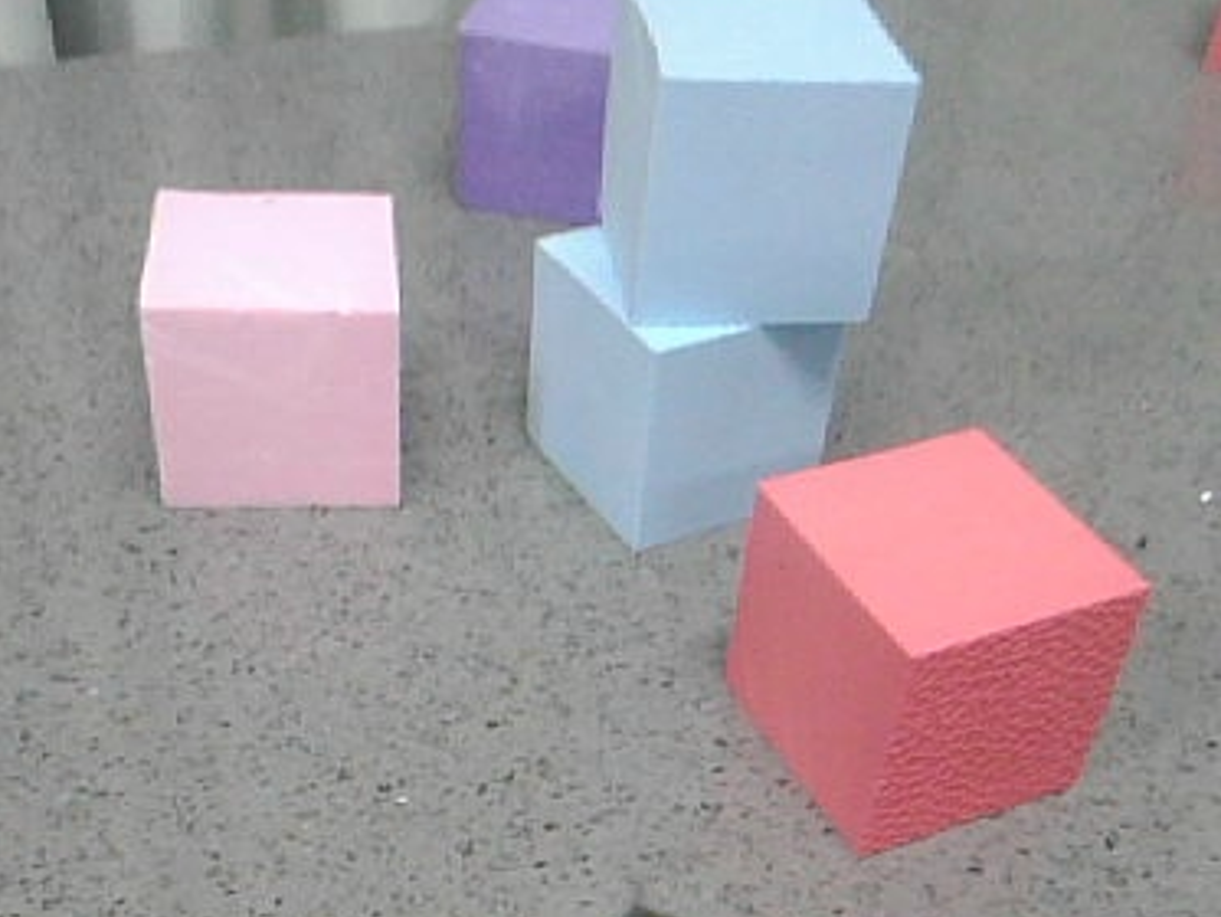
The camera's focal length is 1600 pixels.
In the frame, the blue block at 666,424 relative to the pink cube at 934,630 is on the left.
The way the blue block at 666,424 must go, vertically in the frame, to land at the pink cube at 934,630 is down.
